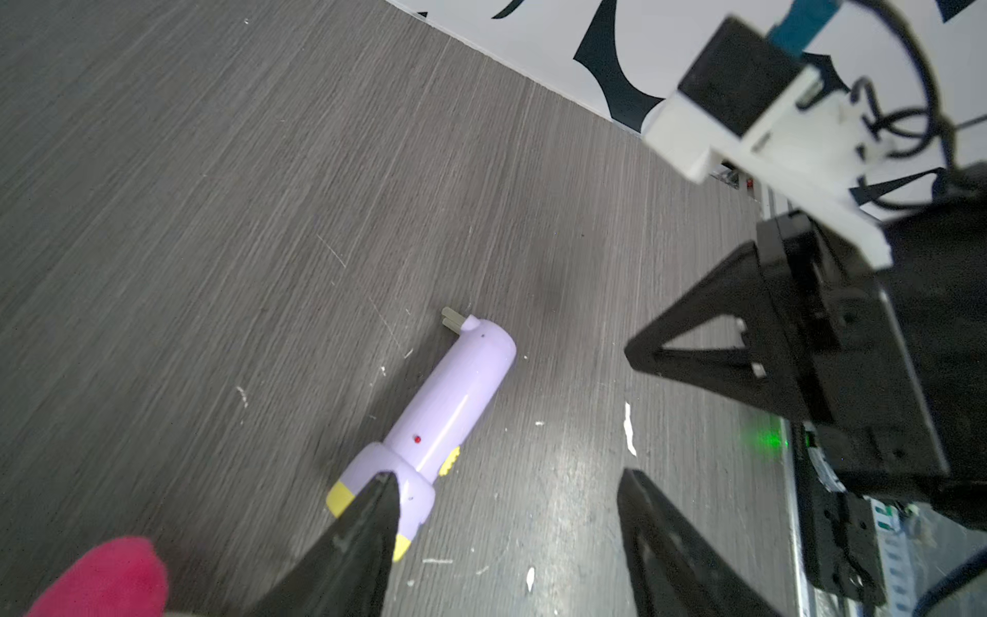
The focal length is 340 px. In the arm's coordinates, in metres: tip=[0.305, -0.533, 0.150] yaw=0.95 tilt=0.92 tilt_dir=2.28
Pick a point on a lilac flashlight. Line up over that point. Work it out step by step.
Lilac flashlight: at (416, 453)
Spot straight below the gripper: (440, 474)
Error right in the picture ~ -0.018 m
Error up in the picture ~ 0.011 m
Picture right, in the arm's axes = (cos(yaw), sin(yaw)) = (cos(0.95), sin(0.95)) = (0.582, 0.813)
Picture up, in the arm's axes = (-sin(yaw), cos(yaw)) = (-0.813, 0.582)
Move = error right * picture right + error up * picture up = -0.018 * (0.582, 0.813) + 0.011 * (-0.813, 0.582) = (-0.019, -0.008) m
New position = tip + move = (0.305, -0.533) + (-0.019, -0.008) = (0.286, -0.541) m
Length of the move = sqrt((-0.019)**2 + (-0.008)**2) = 0.021 m
Already lined up (within 0.02 m)? 0.021 >= 0.02, so no
